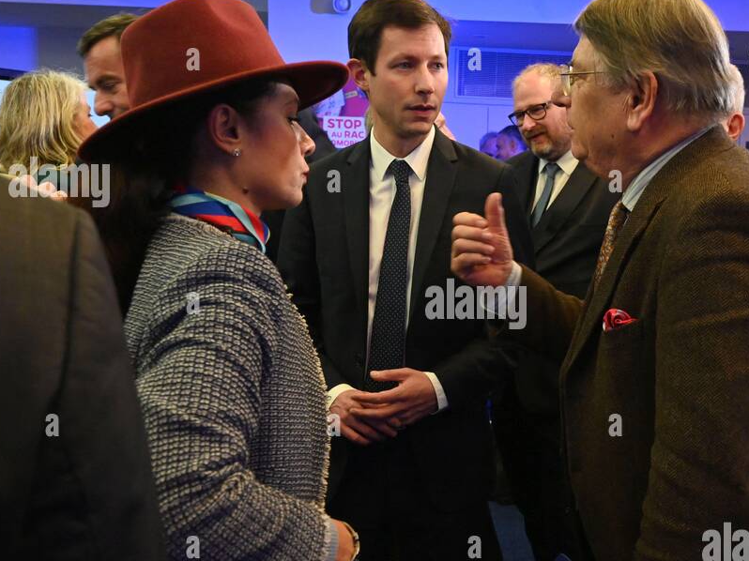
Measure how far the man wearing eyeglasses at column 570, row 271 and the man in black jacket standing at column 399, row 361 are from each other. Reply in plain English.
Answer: The man wearing eyeglasses at column 570, row 271 and the man in black jacket standing at column 399, row 361 are 60.5 centimeters apart.
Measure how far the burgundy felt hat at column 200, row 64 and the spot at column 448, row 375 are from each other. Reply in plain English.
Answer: The burgundy felt hat at column 200, row 64 and the spot at column 448, row 375 are 87.2 centimeters apart.
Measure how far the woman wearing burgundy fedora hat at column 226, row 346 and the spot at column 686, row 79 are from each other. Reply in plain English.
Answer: The woman wearing burgundy fedora hat at column 226, row 346 and the spot at column 686, row 79 are 70.2 centimeters apart.
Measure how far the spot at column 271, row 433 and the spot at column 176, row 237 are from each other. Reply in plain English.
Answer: The spot at column 271, row 433 and the spot at column 176, row 237 are 26.1 centimeters apart.
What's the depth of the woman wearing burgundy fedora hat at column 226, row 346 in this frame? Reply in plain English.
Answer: The woman wearing burgundy fedora hat at column 226, row 346 appears at a camera distance of 138.7 centimeters.
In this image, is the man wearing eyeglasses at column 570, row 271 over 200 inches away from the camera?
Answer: no
